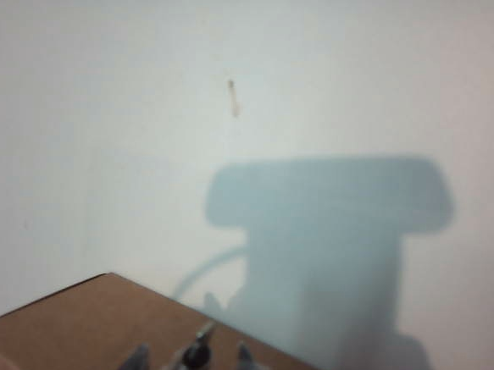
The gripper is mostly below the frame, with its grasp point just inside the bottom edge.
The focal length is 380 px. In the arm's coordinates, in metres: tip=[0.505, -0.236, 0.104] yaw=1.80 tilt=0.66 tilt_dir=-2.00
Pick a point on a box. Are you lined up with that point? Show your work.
Box: pixel (52, 351)
Spot straight below the gripper: (290, 289)
Gap right in the image ≈ -0.052 m
Gap up in the image ≈ -0.012 m
Image right, in the arm's axes = (cos(yaw), sin(yaw)) = (cos(1.80), sin(1.80)) = (-0.227, 0.974)
Image up, in the arm's axes = (-sin(yaw), cos(yaw)) = (-0.974, -0.227)
Move = gap right * image right + gap up * image up = -0.052 * (-0.227, 0.974) + (-0.012) * (-0.974, -0.227) = (0.023, -0.048) m
Target = tip + move = (0.505, -0.236) + (0.023, -0.048) = (0.528, -0.284) m
Length of the move = sqrt(0.023^2 + (-0.048)^2) = 0.053 m
Lined up (within 0.02 m)? 0.053 >= 0.02, so no
